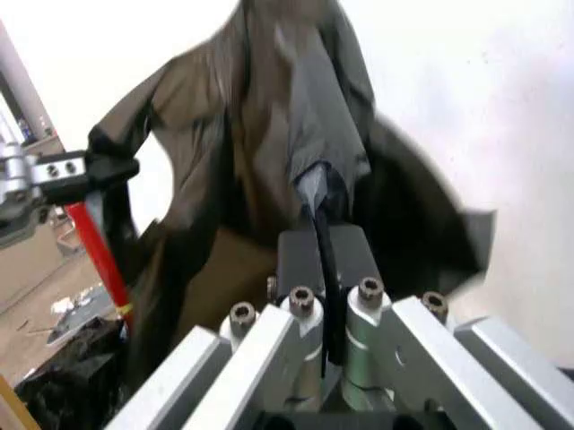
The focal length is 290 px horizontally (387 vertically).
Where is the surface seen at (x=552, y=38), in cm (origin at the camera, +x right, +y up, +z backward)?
(27.7, 13.6, -29.5)

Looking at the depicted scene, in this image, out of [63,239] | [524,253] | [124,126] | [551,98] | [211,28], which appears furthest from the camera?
[63,239]

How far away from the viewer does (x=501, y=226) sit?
37.8 cm

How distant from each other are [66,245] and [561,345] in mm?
2787

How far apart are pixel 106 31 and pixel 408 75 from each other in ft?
1.86

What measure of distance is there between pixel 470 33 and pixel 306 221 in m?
0.32

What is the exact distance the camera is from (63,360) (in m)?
0.80

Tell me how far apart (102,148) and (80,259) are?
2.33 meters

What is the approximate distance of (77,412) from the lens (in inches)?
28.08

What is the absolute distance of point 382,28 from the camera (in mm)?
361

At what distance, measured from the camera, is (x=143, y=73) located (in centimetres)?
56.9

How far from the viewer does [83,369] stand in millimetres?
764

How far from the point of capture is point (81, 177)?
19.9 centimetres

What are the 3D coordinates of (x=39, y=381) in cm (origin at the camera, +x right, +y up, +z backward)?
(-63.1, -32.2, -75.4)

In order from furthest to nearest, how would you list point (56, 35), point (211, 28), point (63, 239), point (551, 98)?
point (63, 239) > point (56, 35) > point (211, 28) > point (551, 98)

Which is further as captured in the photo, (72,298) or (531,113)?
(72,298)

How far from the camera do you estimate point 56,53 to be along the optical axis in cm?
66.6

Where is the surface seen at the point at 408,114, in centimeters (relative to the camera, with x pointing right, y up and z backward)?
(16.6, 10.0, -38.2)

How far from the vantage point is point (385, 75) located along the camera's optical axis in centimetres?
37.8

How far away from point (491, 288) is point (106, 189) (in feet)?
1.58

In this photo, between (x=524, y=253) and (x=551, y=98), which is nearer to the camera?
(x=551, y=98)

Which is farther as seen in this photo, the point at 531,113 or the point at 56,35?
the point at 56,35

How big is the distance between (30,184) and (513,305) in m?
0.54
